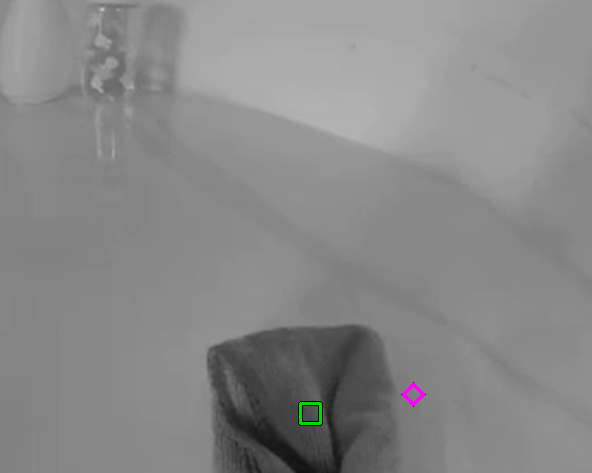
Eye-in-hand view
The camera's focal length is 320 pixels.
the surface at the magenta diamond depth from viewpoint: 14.1 centimetres.
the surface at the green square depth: 10.0 centimetres.
